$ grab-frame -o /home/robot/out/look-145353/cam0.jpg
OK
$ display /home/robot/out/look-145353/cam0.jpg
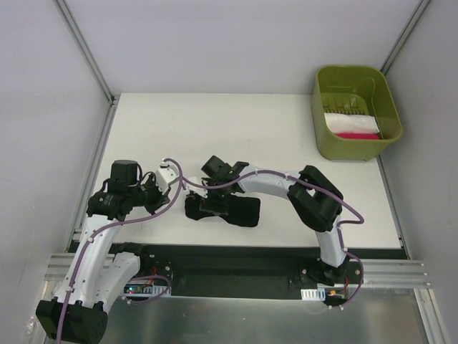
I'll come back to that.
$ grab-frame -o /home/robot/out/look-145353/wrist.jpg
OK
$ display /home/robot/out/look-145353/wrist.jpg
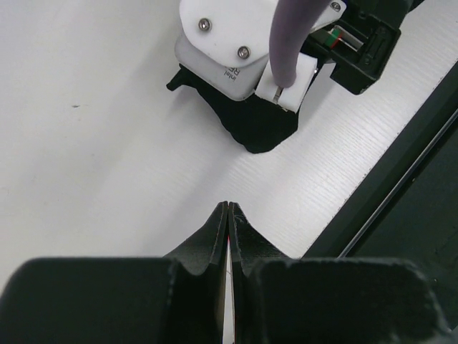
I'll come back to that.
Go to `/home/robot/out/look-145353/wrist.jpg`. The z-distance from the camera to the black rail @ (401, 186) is 0.271 m.
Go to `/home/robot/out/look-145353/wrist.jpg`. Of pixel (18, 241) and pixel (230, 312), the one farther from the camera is pixel (18, 241).
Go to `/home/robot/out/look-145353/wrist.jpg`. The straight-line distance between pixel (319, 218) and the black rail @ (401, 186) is 0.085 m.
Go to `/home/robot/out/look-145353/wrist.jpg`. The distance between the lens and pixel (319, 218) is 0.275 m.
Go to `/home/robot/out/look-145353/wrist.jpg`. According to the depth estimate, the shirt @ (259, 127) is 0.257 m from the camera.
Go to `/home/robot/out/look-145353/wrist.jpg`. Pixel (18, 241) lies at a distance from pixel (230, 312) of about 0.321 m.
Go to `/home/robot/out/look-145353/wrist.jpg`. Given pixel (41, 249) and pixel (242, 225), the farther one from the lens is pixel (41, 249).
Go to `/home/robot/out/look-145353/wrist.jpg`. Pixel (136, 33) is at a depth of 0.265 m.
